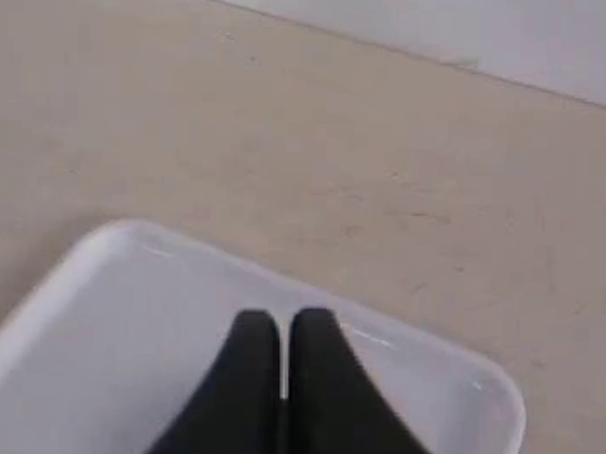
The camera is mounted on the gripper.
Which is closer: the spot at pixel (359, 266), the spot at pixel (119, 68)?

Going with the spot at pixel (359, 266).

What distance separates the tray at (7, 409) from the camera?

Somewhere near 44.3 cm.

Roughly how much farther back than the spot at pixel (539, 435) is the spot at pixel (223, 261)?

7.8 cm farther.

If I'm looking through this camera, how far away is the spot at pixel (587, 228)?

It's 50.9 cm away.

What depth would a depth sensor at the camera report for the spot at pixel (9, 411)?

Approximately 44.2 cm.

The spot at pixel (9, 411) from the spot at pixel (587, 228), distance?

Estimated: 33.6 cm.

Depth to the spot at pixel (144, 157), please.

Somewhere near 56.9 cm.

